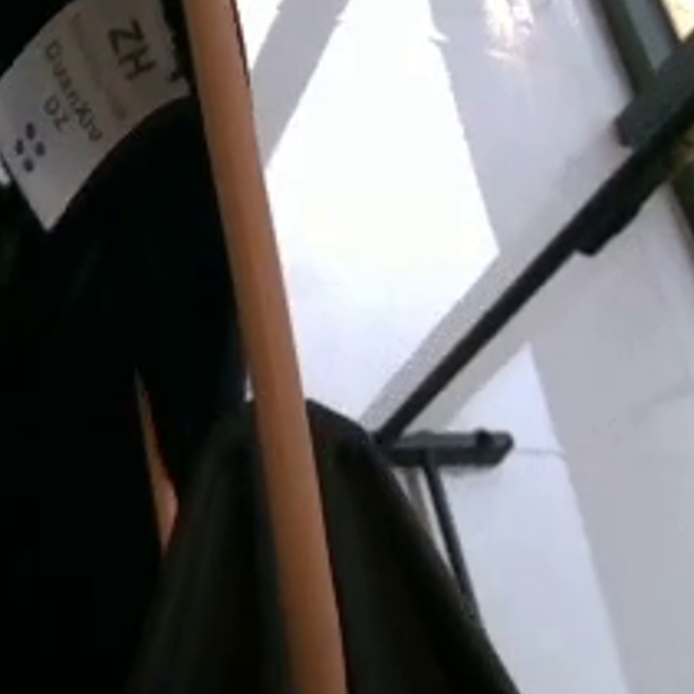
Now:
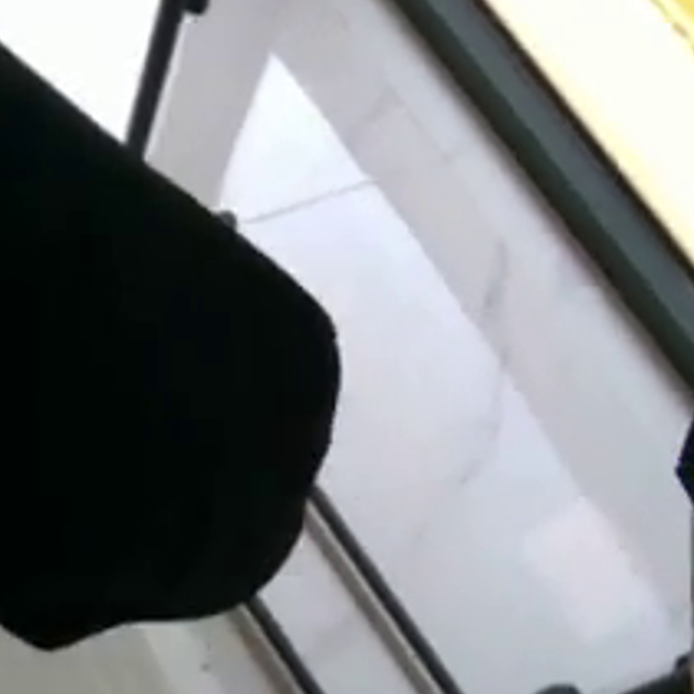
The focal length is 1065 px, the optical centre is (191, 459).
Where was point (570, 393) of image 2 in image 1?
out of view
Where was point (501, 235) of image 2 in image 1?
out of view
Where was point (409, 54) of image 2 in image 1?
out of view
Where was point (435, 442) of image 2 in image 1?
out of view
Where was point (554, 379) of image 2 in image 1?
out of view
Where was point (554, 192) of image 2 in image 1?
out of view
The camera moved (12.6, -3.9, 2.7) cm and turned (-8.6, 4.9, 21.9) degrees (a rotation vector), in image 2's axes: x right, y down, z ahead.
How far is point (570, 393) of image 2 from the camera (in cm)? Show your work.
In image 1: out of view, so can't triangulate
Depth by eye ≈ 96.6 cm
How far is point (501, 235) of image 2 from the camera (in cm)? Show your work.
In image 1: out of view, so can't triangulate
Depth by eye ≈ 102.5 cm
